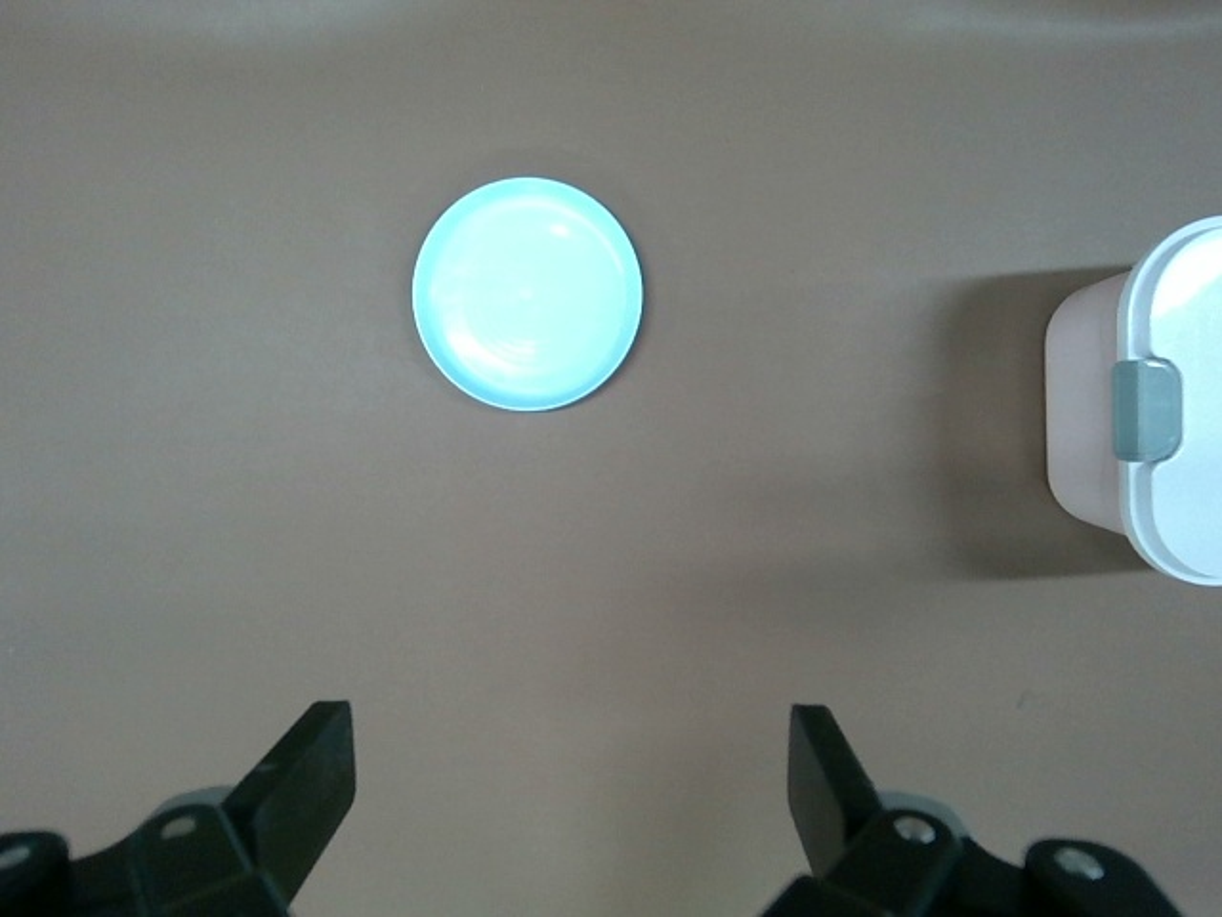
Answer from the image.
[request] Edge to edge, how wide is the light blue plate? Tell me briefly.
[reply] It measures about 18.6cm.
[request] Estimate, in the real 3D scene, the distance from the light blue plate at (527,293) to the white lidded box at (1159,428). Tell me briefly.
[reply] Approximately 45.5cm.
[request] How far into the scene is the white lidded box, counting from the camera? Tell me briefly.
[reply] Its depth is about 46.3cm.
